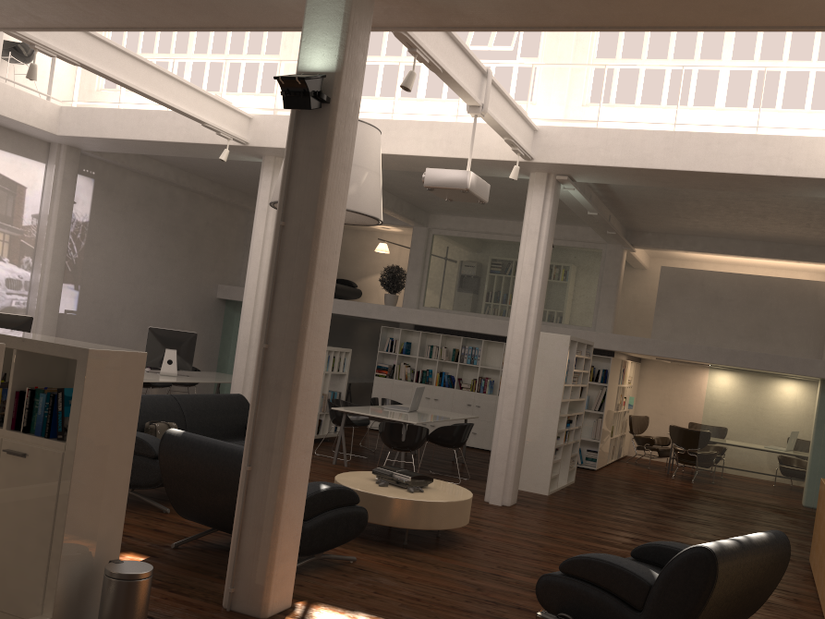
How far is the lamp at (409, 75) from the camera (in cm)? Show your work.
Edge pixels: (416, 57), (401, 88)
Actual size ~ 33.4 cm
Size in pixels = sqrt((416 - 401)**2 + (88 - 57)**2) = 34 px
Focal length ~ 820 px
Distance = focal length * actual size / size in pixels = 820 * 33.4 / 34 = 805.5 cm
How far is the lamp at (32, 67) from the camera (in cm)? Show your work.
Edge pixels: (35, 50), (27, 79)
Actual size ~ 34.9 cm
Size in pixels = sqrt((35 - 27)**2 + (79 - 50)**2) = 30 px
Distance = focal length * actual size / size in pixels = 820 * 34.9 / 30 = 953.9 cm
